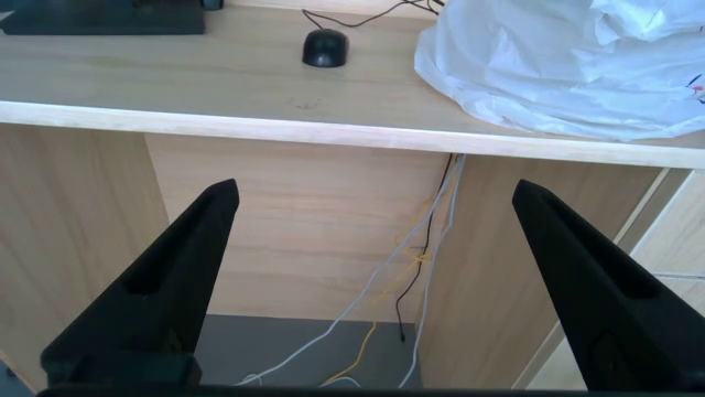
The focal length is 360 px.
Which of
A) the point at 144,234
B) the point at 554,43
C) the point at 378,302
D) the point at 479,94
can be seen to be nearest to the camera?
the point at 554,43

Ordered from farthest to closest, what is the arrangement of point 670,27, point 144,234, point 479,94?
point 144,234 > point 479,94 > point 670,27

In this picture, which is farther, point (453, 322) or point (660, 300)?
point (453, 322)

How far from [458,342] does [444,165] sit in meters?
0.405

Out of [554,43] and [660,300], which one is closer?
[660,300]

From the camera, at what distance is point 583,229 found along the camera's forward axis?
0.104 metres

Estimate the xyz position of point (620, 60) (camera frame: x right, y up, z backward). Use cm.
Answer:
(18.9, 10.5, -25.3)

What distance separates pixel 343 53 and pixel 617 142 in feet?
0.950

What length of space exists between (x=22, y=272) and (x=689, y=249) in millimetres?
910

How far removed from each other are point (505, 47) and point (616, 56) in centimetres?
7.5

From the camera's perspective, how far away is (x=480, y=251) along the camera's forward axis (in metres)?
0.717

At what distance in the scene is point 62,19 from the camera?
46.1cm

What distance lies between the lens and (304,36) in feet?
1.689

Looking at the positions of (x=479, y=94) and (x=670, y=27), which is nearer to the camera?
(x=670, y=27)

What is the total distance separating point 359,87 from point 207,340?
1073 millimetres

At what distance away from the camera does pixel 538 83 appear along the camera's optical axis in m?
0.289

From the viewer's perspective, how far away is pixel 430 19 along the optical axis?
0.641m

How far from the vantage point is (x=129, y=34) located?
46.5cm

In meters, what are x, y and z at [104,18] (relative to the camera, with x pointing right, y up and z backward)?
(-0.335, 0.255, -0.479)

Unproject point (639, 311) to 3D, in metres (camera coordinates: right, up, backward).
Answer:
(0.061, -0.022, -0.077)

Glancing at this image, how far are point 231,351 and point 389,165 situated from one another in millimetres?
773

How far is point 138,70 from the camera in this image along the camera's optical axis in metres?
0.365

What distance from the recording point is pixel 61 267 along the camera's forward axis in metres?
0.631
